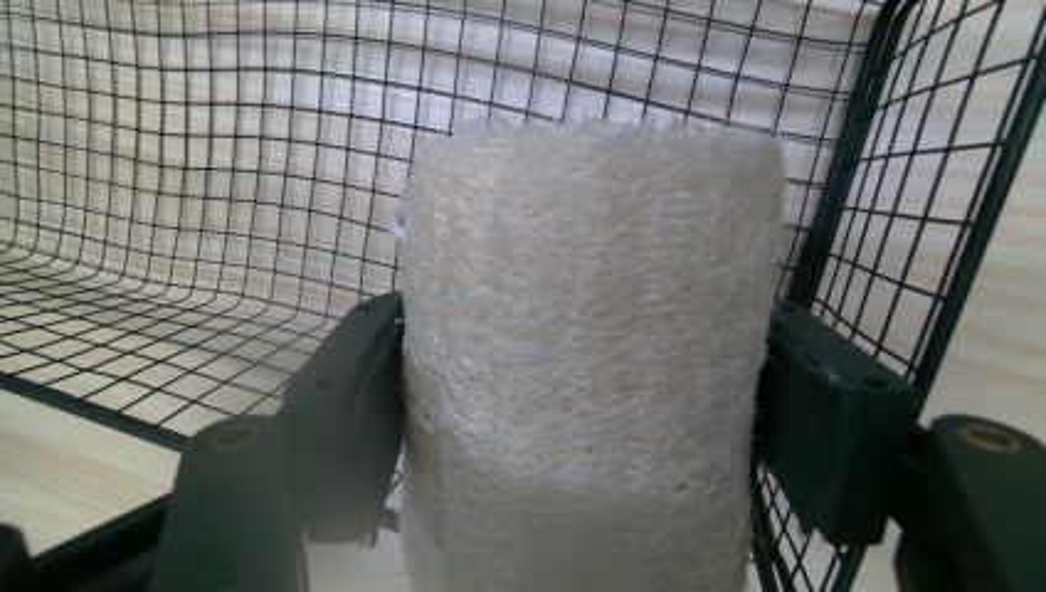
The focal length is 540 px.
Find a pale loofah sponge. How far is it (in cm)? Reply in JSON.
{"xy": [590, 245], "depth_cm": 6.5}
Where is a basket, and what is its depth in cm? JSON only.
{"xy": [215, 122], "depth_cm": 21.0}
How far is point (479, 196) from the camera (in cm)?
6.7
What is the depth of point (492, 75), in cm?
17.7
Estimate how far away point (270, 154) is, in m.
0.206
